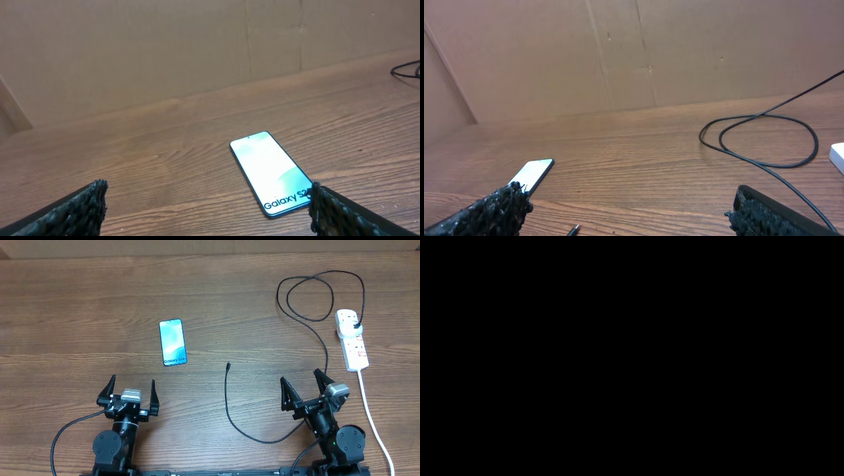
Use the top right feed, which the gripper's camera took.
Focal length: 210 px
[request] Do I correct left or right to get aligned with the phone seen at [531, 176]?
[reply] left
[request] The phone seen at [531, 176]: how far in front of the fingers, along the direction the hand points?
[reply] approx. 11.3 in
